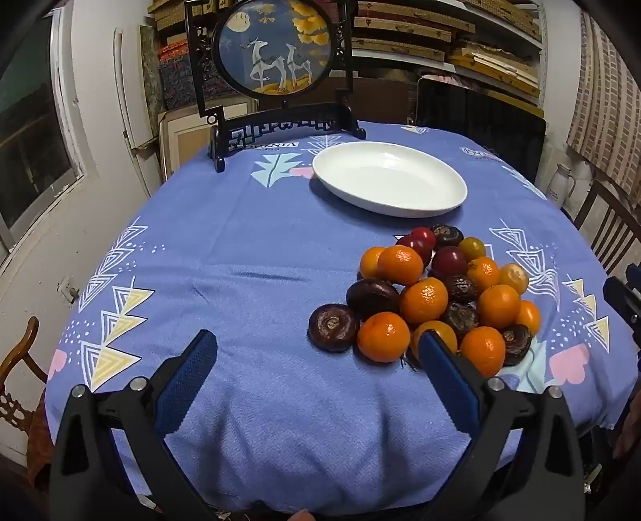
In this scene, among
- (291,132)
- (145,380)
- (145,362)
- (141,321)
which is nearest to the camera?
(145,380)

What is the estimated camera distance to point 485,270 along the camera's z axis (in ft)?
0.677

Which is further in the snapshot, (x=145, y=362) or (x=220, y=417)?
(x=145, y=362)

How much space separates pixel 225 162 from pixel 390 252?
454mm

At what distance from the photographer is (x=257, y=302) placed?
22.7cm

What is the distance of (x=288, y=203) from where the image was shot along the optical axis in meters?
0.351

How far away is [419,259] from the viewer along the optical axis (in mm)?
195

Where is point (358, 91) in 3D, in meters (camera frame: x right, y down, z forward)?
(0.223, -0.926, 1.076)

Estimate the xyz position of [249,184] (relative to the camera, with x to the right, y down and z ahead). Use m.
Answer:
(-0.118, -0.139, 0.405)

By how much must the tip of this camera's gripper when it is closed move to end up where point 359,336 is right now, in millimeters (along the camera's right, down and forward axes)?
(32, 20, 49)

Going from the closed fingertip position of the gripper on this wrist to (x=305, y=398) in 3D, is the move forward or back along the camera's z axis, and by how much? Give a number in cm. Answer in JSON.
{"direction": "forward", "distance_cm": 3.0}

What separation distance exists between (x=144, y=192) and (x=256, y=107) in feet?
2.791

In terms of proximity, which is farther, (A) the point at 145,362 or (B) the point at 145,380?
(A) the point at 145,362

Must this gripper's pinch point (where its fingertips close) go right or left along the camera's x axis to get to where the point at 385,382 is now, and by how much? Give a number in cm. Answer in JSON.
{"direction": "right", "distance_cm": 5.2}

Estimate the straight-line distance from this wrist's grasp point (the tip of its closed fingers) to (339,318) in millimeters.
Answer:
67

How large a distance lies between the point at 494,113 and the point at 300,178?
1.395 m

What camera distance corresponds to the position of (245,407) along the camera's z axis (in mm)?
153

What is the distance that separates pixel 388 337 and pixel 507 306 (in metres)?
0.120

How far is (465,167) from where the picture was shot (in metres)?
0.466

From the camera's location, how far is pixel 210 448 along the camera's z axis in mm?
124

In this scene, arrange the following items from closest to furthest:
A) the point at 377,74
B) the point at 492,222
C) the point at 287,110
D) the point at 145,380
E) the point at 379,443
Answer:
the point at 145,380 → the point at 379,443 → the point at 492,222 → the point at 287,110 → the point at 377,74

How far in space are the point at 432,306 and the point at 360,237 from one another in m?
0.136

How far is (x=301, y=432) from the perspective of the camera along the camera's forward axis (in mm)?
139

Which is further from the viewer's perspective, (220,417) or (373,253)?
(373,253)

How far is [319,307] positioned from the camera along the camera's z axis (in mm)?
202

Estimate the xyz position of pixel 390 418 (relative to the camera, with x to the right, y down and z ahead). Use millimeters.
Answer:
(52, 109, 144)

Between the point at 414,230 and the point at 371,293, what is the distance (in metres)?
0.122
